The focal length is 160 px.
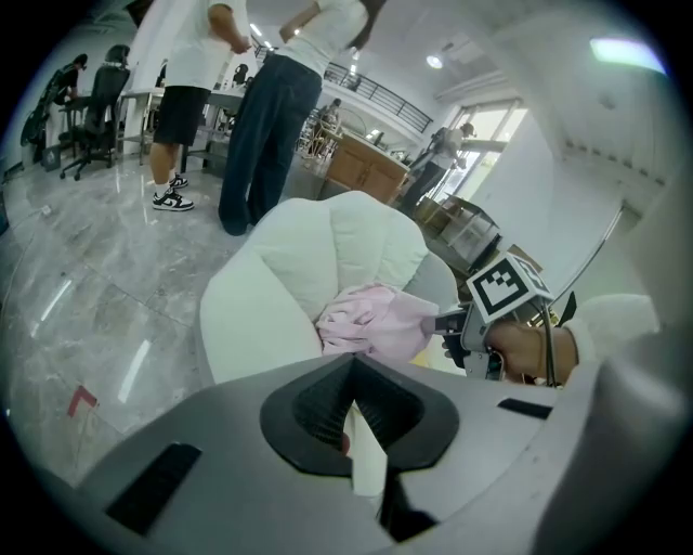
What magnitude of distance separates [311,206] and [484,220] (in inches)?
119.08

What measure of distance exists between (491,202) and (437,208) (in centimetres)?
99.9

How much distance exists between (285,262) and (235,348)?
17.5cm

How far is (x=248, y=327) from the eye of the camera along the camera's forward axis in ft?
0.69

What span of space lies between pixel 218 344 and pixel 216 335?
1.2 centimetres

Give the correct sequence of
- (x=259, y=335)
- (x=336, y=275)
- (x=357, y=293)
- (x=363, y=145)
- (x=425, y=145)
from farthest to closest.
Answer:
(x=425, y=145), (x=363, y=145), (x=336, y=275), (x=357, y=293), (x=259, y=335)

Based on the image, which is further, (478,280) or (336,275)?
(336,275)

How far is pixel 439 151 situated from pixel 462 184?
229.0 cm

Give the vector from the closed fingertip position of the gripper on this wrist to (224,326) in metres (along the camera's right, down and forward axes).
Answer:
(-0.180, 0.016, 0.080)

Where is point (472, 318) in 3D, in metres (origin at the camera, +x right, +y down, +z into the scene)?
(0.150, 0.051, 0.169)

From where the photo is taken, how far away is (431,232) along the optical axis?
96.74 inches

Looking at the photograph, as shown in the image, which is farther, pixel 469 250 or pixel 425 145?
pixel 425 145

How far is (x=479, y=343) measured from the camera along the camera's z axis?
0.504 feet

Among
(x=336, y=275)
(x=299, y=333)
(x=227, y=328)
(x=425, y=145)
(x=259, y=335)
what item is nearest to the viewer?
(x=227, y=328)

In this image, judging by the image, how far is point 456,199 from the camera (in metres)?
2.39

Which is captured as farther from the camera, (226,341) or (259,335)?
(259,335)

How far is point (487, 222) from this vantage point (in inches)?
82.35

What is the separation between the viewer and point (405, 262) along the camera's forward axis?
591 mm

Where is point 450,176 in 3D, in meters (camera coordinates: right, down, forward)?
(2.870, -2.835, 3.760)

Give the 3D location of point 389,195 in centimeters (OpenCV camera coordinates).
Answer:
(33.6, -67.9, 127.2)

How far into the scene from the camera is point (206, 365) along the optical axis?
0.21 m

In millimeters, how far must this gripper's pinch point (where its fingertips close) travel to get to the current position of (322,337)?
253

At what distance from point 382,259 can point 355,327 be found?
30.4cm

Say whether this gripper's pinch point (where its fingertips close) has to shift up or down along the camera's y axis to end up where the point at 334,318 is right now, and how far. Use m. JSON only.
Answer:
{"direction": "down", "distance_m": 0.039}

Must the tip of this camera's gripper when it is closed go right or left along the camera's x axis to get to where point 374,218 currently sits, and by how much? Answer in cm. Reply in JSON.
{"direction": "right", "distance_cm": 7.3}

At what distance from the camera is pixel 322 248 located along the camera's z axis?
1.319 ft

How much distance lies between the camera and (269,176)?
0.75 meters
